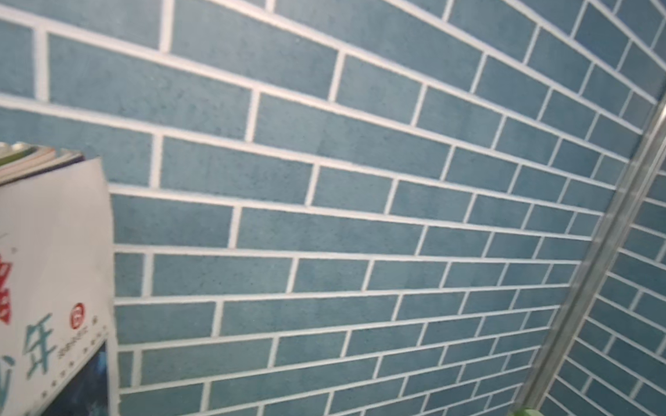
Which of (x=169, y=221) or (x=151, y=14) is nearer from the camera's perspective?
(x=151, y=14)

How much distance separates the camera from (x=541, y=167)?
0.525 metres

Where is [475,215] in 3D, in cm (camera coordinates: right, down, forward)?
(17.7, 1.3, 48.6)

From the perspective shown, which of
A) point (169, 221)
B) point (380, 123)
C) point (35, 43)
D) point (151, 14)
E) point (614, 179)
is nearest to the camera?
point (35, 43)

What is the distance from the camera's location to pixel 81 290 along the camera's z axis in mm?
191

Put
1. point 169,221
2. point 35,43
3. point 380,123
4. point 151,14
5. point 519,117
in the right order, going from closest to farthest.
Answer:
point 35,43
point 151,14
point 169,221
point 380,123
point 519,117

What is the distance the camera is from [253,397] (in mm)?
391

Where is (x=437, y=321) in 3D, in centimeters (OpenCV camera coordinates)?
(14.4, 14.8, 51.8)

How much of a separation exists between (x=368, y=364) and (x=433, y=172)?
0.762 ft

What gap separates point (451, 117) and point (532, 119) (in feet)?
0.447

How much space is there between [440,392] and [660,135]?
510mm

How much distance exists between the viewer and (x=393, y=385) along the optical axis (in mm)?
513

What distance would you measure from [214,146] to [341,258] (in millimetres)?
164

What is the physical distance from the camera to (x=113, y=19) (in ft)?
0.827

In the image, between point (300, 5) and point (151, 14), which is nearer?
point (151, 14)

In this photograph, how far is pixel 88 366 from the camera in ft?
0.650

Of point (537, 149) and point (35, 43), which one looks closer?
point (35, 43)

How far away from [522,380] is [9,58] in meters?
0.851

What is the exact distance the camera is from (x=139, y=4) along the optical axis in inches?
10.09

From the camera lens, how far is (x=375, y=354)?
471 mm

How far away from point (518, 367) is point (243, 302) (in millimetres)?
594

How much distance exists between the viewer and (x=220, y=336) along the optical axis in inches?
13.77

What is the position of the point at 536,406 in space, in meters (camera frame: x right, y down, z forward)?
(0.410, 0.375, 0.733)
